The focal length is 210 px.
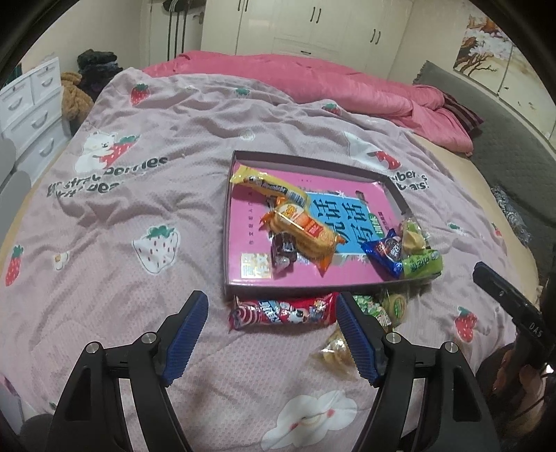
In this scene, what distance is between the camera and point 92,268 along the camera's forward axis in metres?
0.181

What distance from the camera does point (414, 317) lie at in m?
0.232

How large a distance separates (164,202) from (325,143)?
1.154ft

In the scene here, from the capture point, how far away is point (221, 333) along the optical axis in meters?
0.185

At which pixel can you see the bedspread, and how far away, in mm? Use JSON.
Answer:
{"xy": [104, 216], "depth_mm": 221}

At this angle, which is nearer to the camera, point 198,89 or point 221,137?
point 221,137

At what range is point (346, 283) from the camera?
9.60 inches

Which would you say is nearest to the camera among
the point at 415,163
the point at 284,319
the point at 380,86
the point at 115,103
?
the point at 284,319

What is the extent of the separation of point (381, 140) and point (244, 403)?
63.8 centimetres

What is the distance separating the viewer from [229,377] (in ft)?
0.528

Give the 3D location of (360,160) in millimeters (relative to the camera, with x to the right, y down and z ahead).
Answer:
(196, -175, 437)

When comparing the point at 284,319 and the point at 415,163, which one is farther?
the point at 415,163

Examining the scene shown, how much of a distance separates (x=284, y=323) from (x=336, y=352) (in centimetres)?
5.9

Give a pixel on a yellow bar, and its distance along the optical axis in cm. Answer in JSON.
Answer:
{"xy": [268, 186], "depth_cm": 28.0}

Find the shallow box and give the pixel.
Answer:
[228,223]

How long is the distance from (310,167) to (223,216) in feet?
0.600

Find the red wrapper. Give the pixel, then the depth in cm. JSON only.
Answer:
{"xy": [281, 311], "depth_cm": 19.0}

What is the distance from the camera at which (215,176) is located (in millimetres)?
312

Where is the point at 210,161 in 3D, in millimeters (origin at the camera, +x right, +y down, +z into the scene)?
(-104, -126, 327)

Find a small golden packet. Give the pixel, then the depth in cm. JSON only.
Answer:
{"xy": [332, 351], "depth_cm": 18.2}

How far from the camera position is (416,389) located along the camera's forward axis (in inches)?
6.80

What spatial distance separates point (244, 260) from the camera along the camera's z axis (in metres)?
0.235
